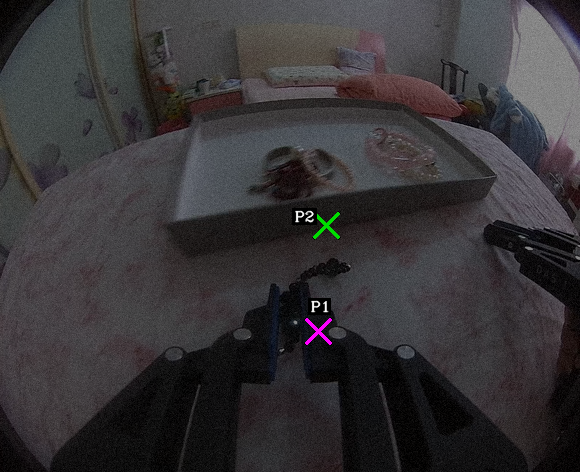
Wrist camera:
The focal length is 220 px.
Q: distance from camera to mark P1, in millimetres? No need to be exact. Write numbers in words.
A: Seventy-six millimetres
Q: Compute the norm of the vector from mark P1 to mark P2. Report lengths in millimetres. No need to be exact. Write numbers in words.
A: Ninety millimetres
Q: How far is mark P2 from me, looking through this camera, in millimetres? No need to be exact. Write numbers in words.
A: One hundred fifty-three millimetres
